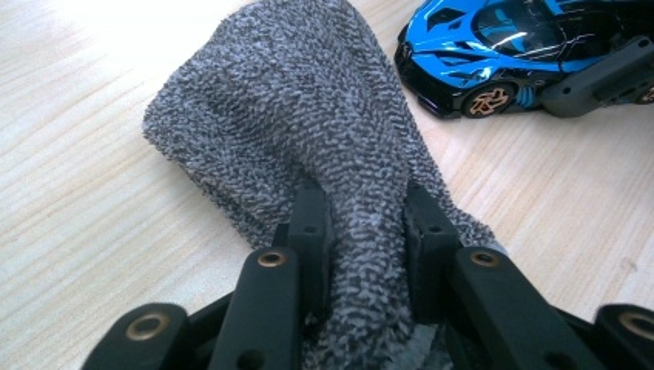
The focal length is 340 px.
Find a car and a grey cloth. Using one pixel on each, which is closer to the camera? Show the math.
Car: at (495, 57), depth ≈ 14.8 cm
Grey cloth: at (279, 111), depth ≈ 9.3 cm
Comparison: 9.3 < 14.8
Answer: grey cloth
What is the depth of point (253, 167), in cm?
10.0
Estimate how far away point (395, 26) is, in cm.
18.8
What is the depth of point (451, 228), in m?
0.075
